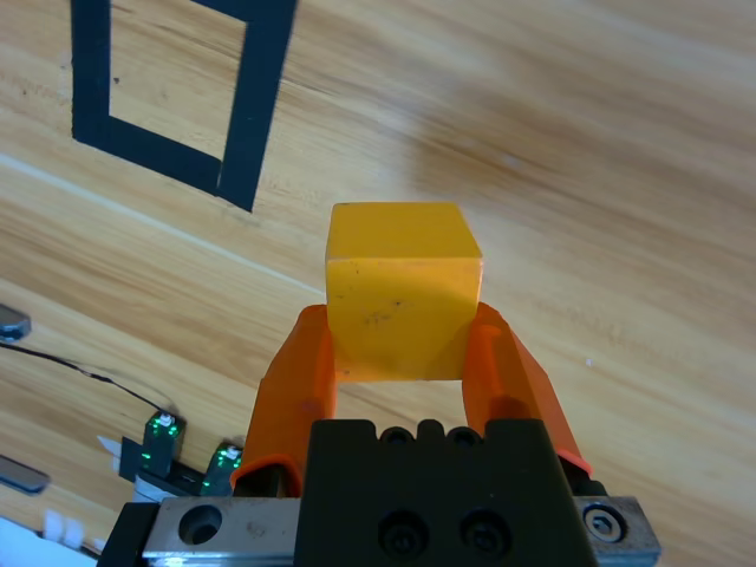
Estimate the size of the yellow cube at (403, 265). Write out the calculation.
Real size: about 5.4 cm
Endpoints: (403, 203), (403, 379)
Apparent size = 379 - 203 = 176 px
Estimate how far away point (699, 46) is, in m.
0.162
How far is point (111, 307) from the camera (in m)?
0.291
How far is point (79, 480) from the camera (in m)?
0.403
